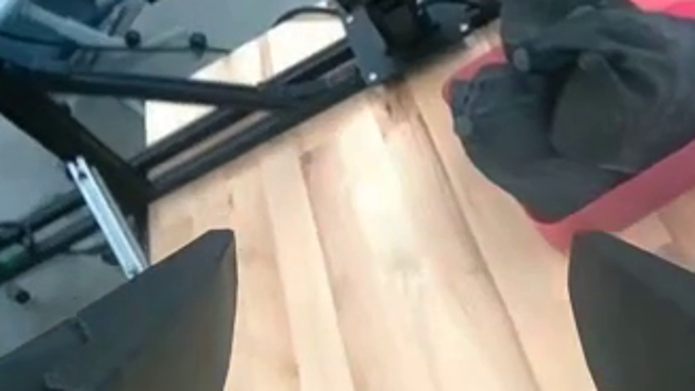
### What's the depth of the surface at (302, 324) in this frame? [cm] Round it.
63 cm.

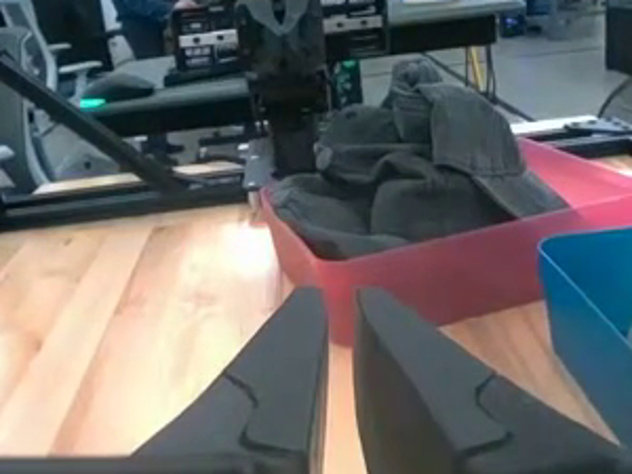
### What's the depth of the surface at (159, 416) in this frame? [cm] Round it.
42 cm.

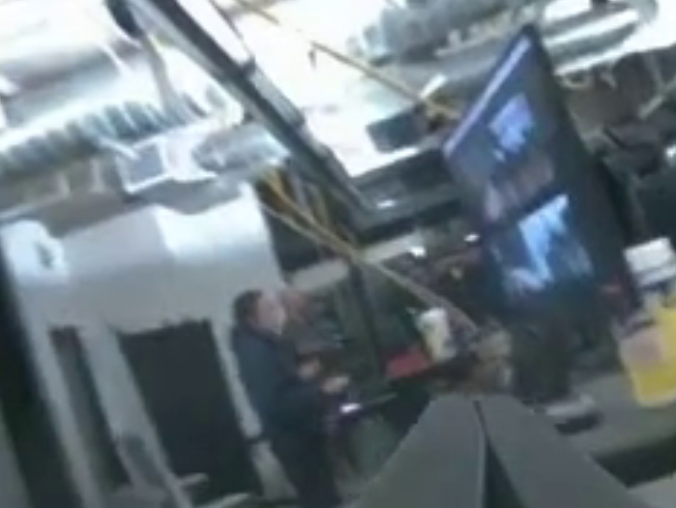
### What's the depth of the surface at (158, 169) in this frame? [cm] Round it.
489 cm.

